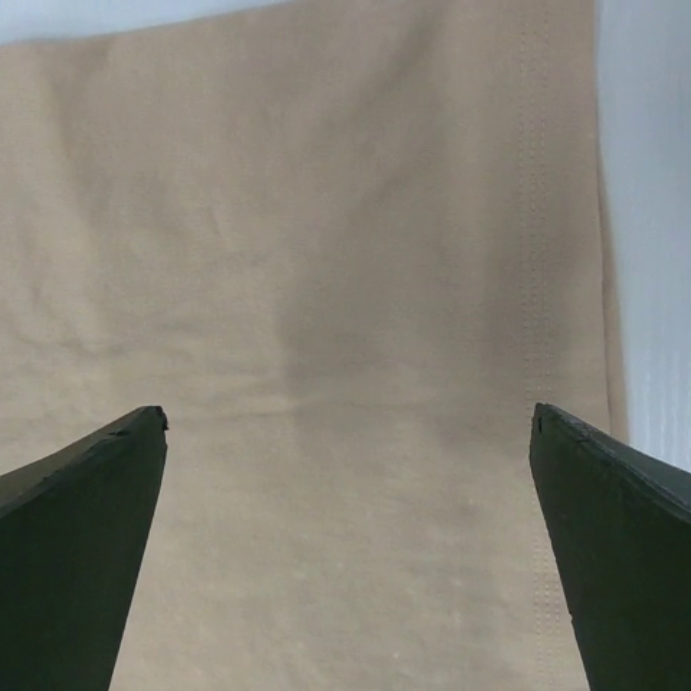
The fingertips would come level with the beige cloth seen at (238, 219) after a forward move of 7.7 cm.
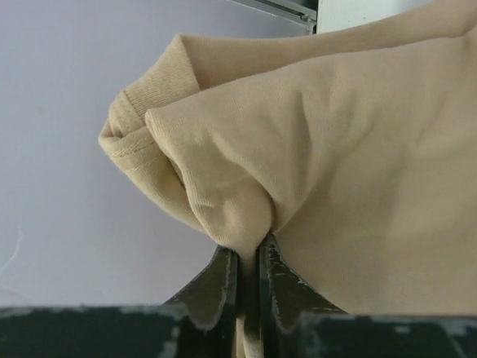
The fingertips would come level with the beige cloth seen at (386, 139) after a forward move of 2.4 cm.
